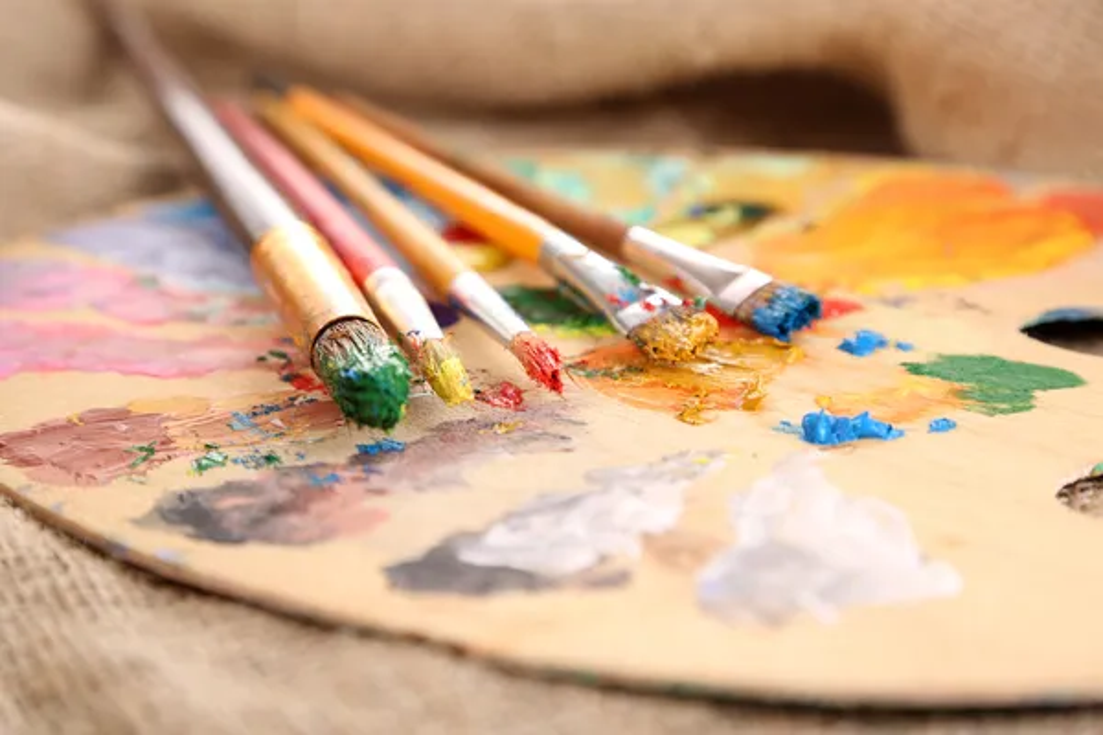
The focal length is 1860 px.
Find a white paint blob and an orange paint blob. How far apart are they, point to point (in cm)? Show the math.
White paint blob: pixel (591, 519), depth ≈ 32.2 cm
Orange paint blob: pixel (927, 236), depth ≈ 45.8 cm
Offset in the image plane ≈ 10.4 cm
Depth offset = 45.8 - 32.2 = 13.6 cm
Total distance = √(offset in the image plane² + depth offset²) = √(10.4² + 13.6²) = 17.1 cm
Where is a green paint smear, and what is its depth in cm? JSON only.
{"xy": [995, 381], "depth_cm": 37.1}
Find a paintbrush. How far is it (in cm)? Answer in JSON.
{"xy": [631, 241], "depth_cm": 41.8}
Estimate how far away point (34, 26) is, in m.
0.579
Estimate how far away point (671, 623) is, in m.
0.297
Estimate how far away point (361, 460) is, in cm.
34.3
